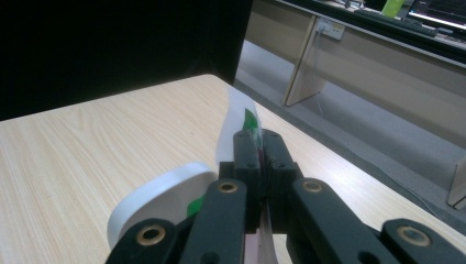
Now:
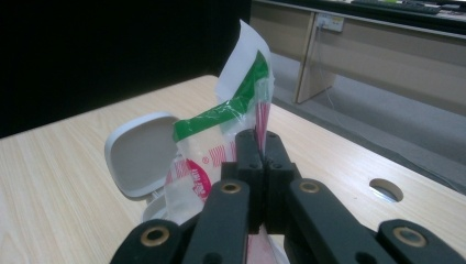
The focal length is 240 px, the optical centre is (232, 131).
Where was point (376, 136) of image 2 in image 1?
[359, 148]
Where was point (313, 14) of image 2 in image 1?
[314, 18]
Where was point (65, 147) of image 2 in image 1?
[33, 151]
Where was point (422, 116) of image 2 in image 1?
[402, 132]
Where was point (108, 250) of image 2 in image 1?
out of view
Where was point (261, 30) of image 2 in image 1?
[259, 26]
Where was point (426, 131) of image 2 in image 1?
[405, 147]
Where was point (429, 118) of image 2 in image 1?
[408, 134]
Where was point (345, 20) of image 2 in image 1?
[346, 29]
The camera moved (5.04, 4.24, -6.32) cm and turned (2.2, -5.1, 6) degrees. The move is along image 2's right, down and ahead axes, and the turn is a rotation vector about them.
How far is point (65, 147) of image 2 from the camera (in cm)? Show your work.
Match in image 1: (33, 151)
Lens distortion: small
Without the rotation = (33, 151) rotated by (-2.2, 5.1, -6) degrees = (69, 177)
Shift in y = 177 - 147 = 30 px
Pixels from centre = 177 - 131 = 46 px
Depth = (focal length * move down - pixels from centre * move ahead) / shift = (240 * 4.24 - 46 * (-6.32)) / 30 = (1017.6 - (-290.72)) / 30 = 1308.32 / 30 = 43.6 cm
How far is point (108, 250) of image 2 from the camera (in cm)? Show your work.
Match in image 1: out of view, so can't triangulate
Depth by eye ≈ 28.9 cm
